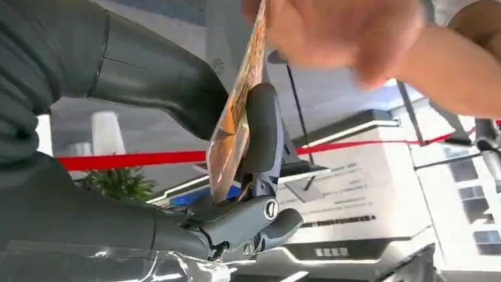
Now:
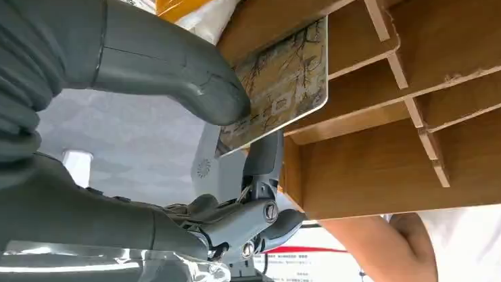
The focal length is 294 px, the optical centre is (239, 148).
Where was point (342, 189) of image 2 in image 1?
out of view
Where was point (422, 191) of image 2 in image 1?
out of view
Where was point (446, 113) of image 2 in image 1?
out of view
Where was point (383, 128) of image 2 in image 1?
out of view
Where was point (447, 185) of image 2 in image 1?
out of view
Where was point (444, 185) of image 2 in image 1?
out of view
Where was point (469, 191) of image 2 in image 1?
out of view
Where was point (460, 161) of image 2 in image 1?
out of view
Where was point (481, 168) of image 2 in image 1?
out of view
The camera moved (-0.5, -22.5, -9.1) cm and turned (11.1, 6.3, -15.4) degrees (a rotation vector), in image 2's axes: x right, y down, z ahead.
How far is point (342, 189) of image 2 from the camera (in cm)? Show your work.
Same point in image 1: out of view, so can't triangulate
Depth ~ 21.3 cm
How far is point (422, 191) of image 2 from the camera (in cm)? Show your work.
Same point in image 1: out of view, so can't triangulate
Depth ~ 18.1 cm
